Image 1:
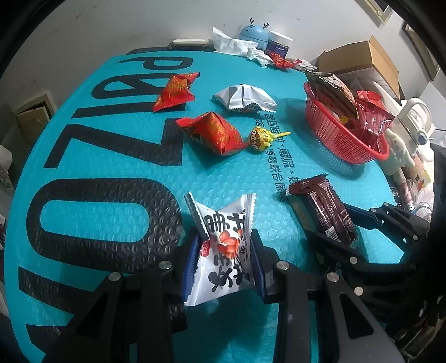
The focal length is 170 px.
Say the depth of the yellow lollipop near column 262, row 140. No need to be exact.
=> 16 centimeters
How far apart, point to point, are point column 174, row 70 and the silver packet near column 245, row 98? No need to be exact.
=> 17 centimeters
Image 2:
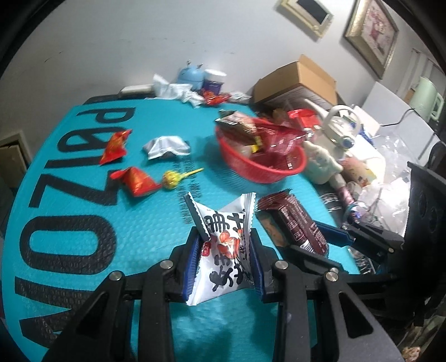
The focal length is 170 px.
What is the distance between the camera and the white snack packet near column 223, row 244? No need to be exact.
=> 9 centimeters
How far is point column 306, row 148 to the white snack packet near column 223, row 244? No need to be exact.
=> 31 centimeters
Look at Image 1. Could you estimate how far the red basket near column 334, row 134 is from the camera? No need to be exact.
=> 18 centimeters
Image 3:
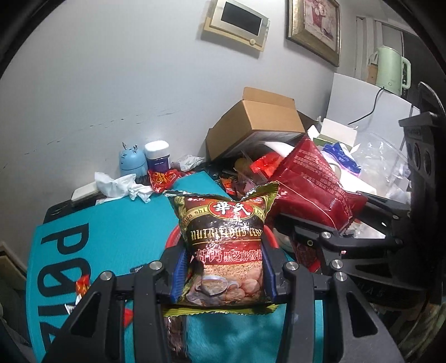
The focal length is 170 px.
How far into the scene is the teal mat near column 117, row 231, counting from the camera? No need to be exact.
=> 32 centimeters
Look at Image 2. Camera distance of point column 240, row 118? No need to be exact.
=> 25 centimeters
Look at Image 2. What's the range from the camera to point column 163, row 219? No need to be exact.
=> 21 centimeters
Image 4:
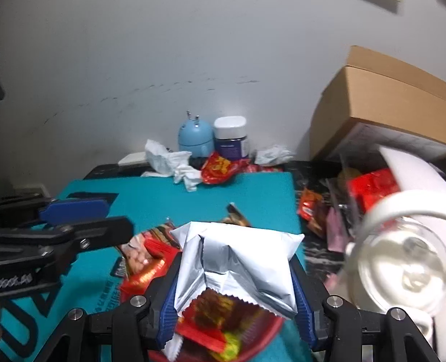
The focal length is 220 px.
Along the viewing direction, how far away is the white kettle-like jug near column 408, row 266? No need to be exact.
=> 9 centimeters
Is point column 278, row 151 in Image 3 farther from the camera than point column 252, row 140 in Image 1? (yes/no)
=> yes
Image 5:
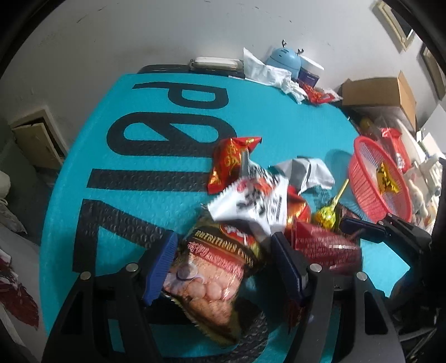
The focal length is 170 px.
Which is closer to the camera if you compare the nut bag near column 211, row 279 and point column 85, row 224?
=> the nut bag near column 211, row 279
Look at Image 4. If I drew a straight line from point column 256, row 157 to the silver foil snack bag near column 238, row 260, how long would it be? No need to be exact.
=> 38 centimeters
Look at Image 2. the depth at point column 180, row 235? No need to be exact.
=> 20 centimeters
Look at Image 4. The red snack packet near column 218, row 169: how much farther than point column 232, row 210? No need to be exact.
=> 21 centimeters
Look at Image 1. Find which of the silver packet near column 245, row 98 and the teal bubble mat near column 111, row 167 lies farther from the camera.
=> the silver packet
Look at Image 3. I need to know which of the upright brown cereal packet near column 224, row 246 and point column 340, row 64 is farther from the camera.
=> point column 340, row 64
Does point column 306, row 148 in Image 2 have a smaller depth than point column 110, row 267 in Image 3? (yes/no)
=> no
